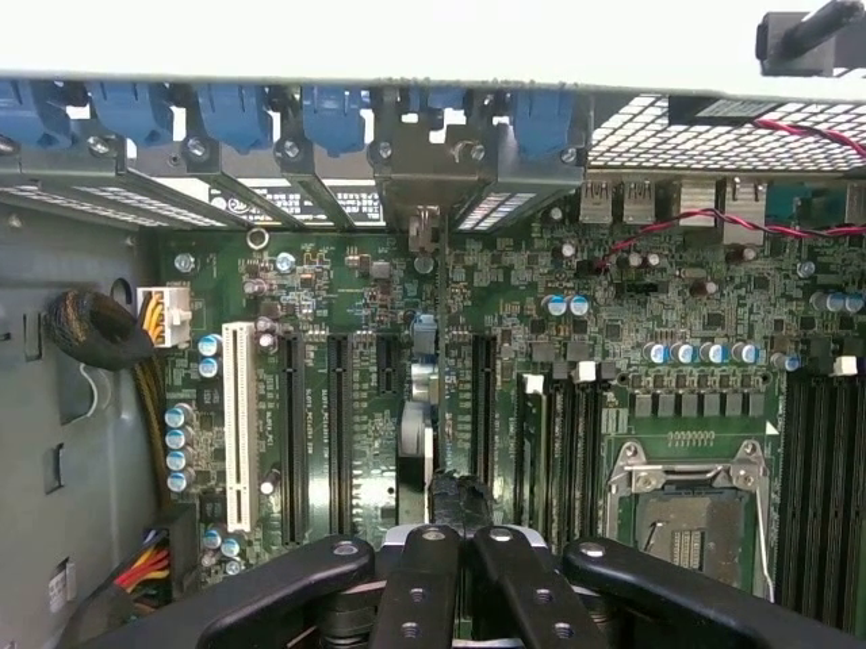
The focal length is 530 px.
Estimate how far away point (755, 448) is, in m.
0.241
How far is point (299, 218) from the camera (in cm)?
20.0
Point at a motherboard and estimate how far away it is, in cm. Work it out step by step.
Location: (609, 388)
Edge pixels: (167, 386), (790, 402)
Apparent span = √((790 − 167)² + (402 − 386)²) = 623 px
Actual span ≈ 27.7 cm
Depth = focal length × actual span ÷ apparent span = 530 × 27.7 ÷ 623 = 23.6 cm
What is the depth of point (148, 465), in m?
0.223
